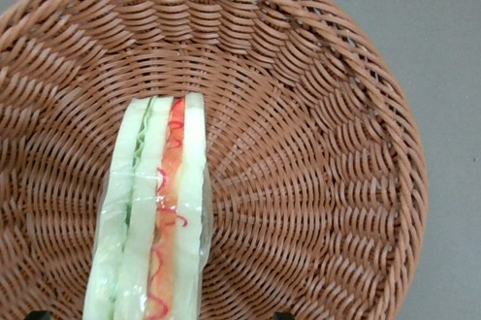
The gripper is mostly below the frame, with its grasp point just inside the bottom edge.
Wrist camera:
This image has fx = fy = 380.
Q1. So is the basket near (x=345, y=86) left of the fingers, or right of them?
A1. right

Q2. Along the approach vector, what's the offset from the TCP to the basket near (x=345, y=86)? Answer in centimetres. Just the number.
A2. 7.5

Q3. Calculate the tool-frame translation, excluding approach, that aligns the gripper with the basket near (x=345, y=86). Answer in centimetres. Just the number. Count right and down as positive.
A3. 10.3, -10.7

